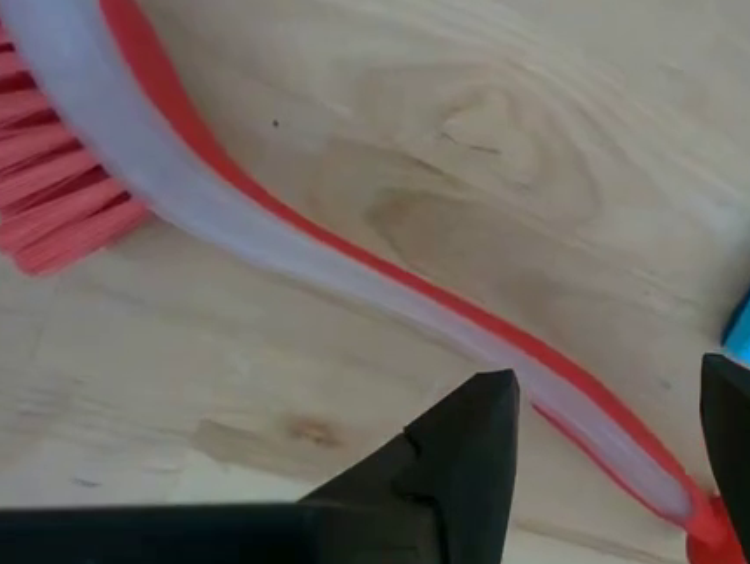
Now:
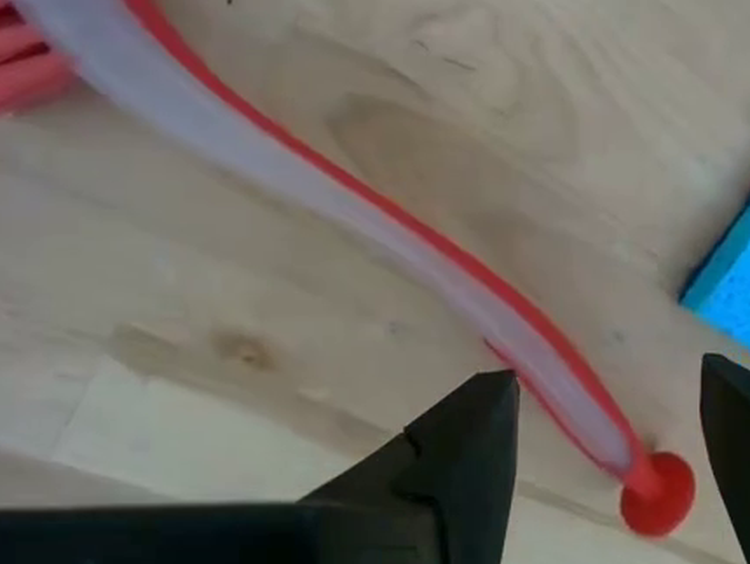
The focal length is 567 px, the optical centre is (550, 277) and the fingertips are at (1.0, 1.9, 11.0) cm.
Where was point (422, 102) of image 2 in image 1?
[452, 187]
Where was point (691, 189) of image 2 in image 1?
[720, 234]
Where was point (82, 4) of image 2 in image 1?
[152, 151]
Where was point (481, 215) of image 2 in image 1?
[515, 283]
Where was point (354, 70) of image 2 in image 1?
[388, 168]
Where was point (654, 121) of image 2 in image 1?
[675, 175]
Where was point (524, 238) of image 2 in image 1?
[557, 299]
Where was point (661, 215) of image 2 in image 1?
[693, 263]
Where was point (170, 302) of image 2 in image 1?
[243, 395]
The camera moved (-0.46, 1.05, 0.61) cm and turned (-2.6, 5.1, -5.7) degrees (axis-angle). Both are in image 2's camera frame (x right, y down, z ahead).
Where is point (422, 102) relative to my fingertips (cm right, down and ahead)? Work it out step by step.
Same point in image 1: (452, 187)
Lens distortion: small
Corrected for the turn = (452, 187) rotated by (2.6, -5.1, 5.7) degrees = (409, 146)
Shift in y = 146 - 102 = 44 px
Pixels from centre = 146 - 277 = -131 px
Depth = (focal length · move down - pixels from centre · move ahead) / shift = (567 · 1.05 - (-131) · 0.61) / 44 = (595.35 - (-79.91)) / 44 = 675.26 / 44 = 15.3 cm
Right of the camera = (x - centre x) · depth / focal length = (422 - 550) · 15.3 / 567 = -3.5 cm
Down from the camera = (y - centre y) · depth / focal length = (102 - 277) · 15.3 / 567 = -4.7 cm
From the fingertips = (right, down, depth) - fingertips = (-3.5, -4.7, 15.3) - (1.0, 1.9, 11.0) = (-4.5, -6.6, 4.3) cm
Would closing now pinch that exact spot? no
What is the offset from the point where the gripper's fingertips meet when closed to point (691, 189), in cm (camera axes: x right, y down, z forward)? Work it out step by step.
Same point in image 1: (720, 234)
Lens distortion: small
Corrected for the turn = (720, 234) rotated by (2.6, -5.1, 5.7) degrees = (671, 224)
Shift in y = 224 - 189 = 35 px
Pixels from centre = 224 - 277 = -53 px
Depth = (focal length · move down - pixels from centre · move ahead) / shift = (567 · 1.05 - (-53) · 0.61) / 35 = (595.35 - (-32.33)) / 35 = 627.68 / 35 = 17.9 cm
Right of the camera = (x - centre x) · depth / focal length = (691 - 550) · 17.9 / 567 = 4.5 cm
Down from the camera = (y - centre y) · depth / focal length = (189 - 277) · 17.9 / 567 = -2.8 cm
From the fingertips = (right, down, depth) - fingertips = (4.5, -2.8, 17.9) - (1.0, 1.9, 11.0) = (3.5, -4.7, 6.9) cm
Would closing now pinch that exact spot? no
